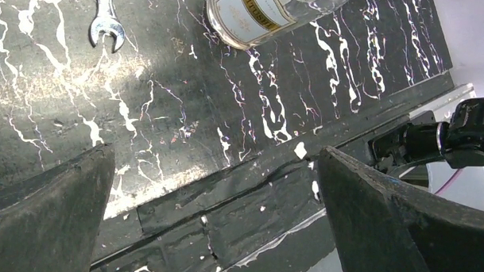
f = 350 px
**With x growing to the right, is centre_x minus the wrench at column 106, row 24's x less than zero?**
no

**After a pan to centre the wrench at column 106, row 24 that stops halfway, on which side of centre does the wrench at column 106, row 24 remain, left or right?**
left

